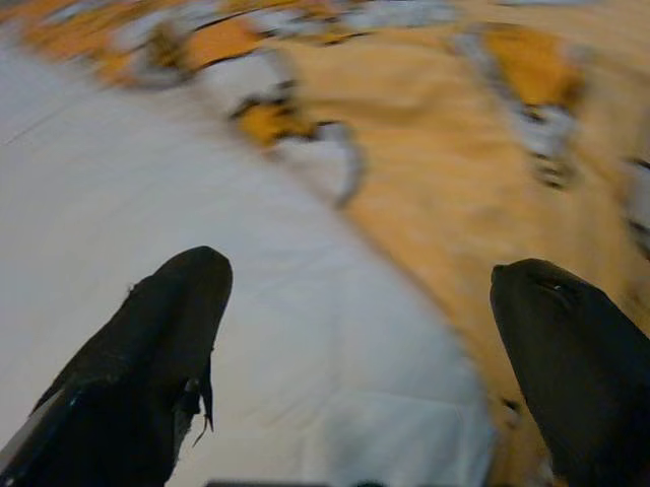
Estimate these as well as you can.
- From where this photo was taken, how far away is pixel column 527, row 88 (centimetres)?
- 37.7 centimetres or so.
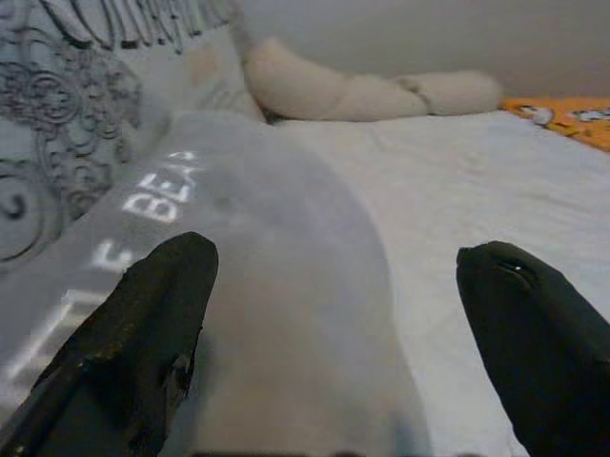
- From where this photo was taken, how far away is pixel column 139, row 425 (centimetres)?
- 6.5 centimetres or so.
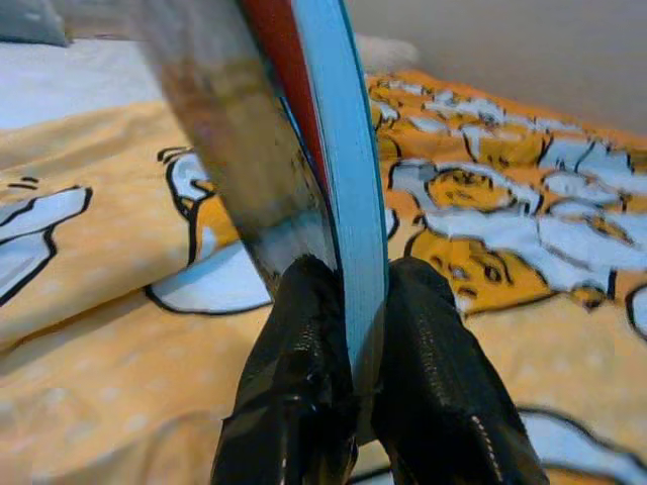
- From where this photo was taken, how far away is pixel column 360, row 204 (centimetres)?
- 6.7 centimetres or so.
